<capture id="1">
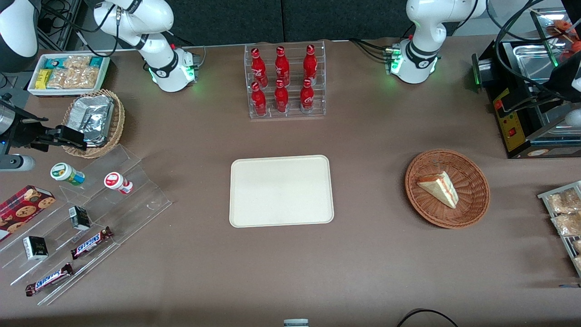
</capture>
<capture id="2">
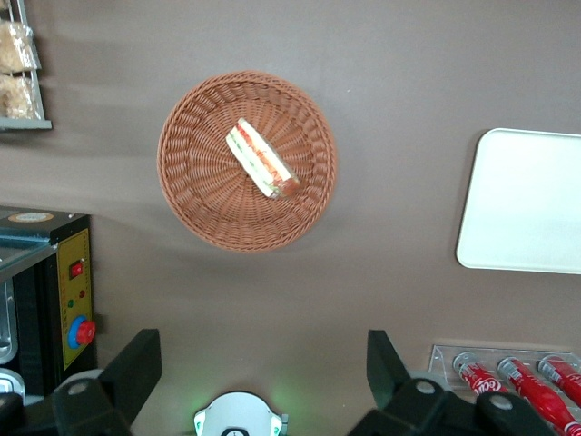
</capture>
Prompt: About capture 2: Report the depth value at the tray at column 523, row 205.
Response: The depth is 66.6 centimetres.

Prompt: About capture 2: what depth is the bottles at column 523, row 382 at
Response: Maybe 69.6 centimetres.

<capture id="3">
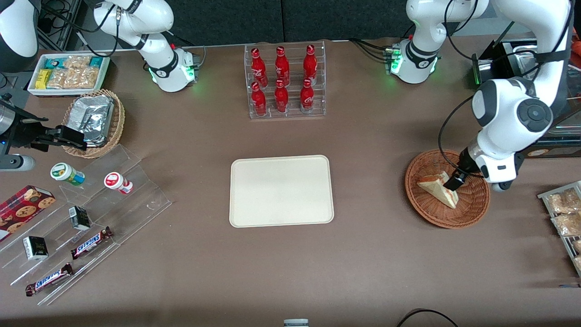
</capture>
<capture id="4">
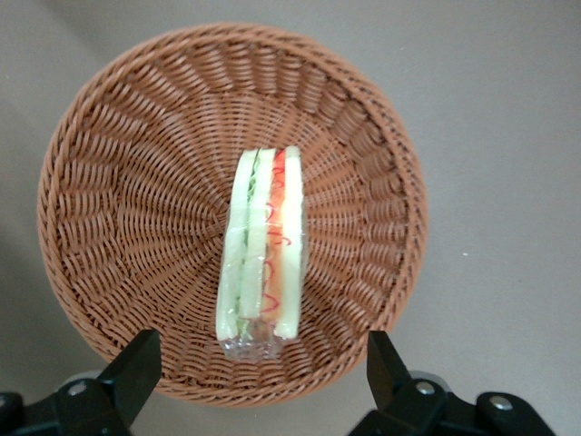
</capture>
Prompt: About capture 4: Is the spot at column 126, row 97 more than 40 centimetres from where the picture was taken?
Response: no

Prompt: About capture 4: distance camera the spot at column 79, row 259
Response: 28.2 centimetres or so.

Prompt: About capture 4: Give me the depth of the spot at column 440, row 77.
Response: 30.8 centimetres, roughly.

